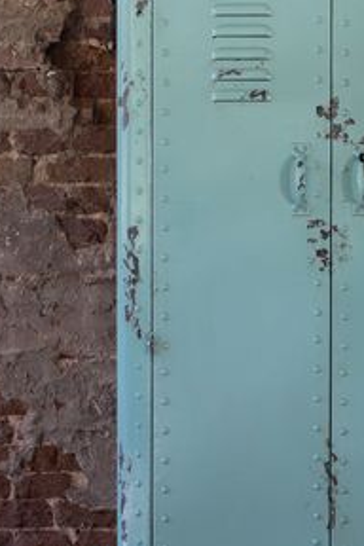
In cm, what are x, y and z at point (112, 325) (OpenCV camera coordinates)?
(-17, 13, 380)

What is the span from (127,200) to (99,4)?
30.4 inches

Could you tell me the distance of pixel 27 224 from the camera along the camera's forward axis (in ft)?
12.5

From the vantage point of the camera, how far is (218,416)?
3.22 meters

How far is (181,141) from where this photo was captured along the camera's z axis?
10.5ft

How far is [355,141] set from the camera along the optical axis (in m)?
3.17

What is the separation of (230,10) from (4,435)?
1.29m

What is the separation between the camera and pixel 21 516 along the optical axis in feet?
12.6

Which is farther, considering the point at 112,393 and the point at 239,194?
the point at 112,393

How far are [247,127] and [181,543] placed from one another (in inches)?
35.2

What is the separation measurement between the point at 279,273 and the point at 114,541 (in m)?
0.98

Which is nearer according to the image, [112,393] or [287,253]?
[287,253]

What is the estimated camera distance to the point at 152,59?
319 centimetres

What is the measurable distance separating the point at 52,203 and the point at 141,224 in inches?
25.3

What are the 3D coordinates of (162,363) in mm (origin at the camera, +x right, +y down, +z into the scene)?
(-42, 191, 3225)

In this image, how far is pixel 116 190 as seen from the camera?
11.7 ft

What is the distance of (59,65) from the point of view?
3803 mm

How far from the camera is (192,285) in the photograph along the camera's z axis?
322 centimetres

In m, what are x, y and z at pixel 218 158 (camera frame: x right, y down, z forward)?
(0.08, -0.24, 3.20)

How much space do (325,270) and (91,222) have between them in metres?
0.82
